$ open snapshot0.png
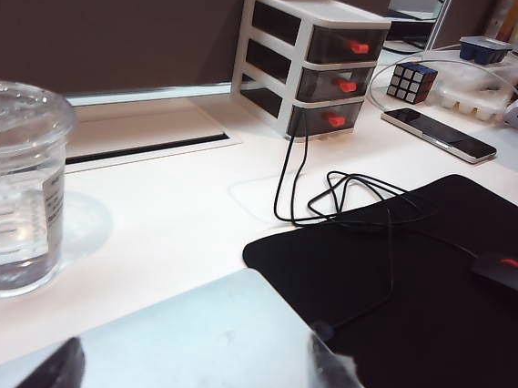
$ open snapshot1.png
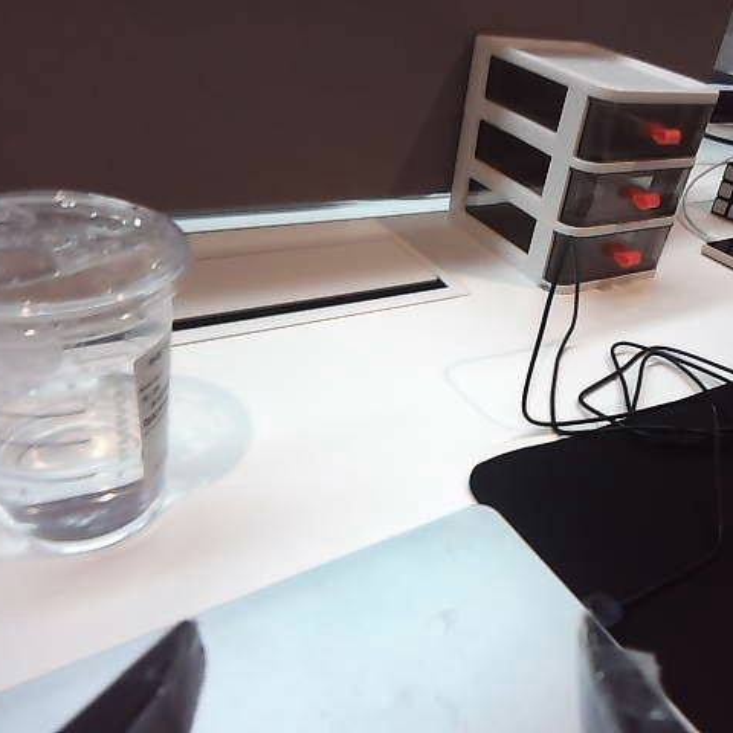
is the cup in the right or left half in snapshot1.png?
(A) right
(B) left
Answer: (B) left
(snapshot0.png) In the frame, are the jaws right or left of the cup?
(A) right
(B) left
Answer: (A) right
